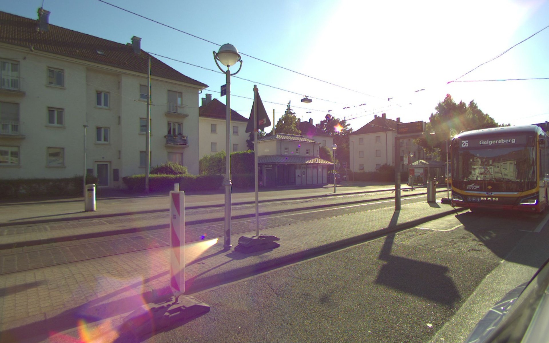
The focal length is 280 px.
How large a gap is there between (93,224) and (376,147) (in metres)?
59.7

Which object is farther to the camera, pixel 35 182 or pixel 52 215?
pixel 35 182

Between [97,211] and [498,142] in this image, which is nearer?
[498,142]

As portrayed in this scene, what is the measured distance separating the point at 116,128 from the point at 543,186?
27265 mm

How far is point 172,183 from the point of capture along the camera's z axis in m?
22.5

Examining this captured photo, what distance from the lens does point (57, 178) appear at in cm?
1804

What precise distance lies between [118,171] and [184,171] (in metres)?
5.61

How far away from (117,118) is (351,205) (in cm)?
2133

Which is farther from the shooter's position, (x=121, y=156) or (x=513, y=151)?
(x=121, y=156)

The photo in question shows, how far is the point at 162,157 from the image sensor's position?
87.2 ft

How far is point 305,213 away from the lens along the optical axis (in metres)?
10.6

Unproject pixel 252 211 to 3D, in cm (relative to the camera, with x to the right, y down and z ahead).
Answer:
(-69, 154, 1051)

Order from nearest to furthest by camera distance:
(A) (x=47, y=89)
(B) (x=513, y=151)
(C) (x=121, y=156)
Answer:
(B) (x=513, y=151) < (A) (x=47, y=89) < (C) (x=121, y=156)

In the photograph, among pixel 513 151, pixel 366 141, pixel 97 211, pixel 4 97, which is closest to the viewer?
pixel 513 151

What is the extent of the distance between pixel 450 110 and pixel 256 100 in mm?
53938

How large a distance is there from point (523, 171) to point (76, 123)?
2693 centimetres

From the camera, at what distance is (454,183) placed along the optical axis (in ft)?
36.0

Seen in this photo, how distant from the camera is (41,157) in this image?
813 inches

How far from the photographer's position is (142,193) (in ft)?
69.6

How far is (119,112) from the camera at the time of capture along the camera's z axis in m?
24.5

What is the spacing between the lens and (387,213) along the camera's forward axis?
972 cm

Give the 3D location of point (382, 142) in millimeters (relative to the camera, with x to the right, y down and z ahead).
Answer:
(23561, -5233, 60058)

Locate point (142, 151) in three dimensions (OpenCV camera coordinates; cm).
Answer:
(-1155, -147, 2556)
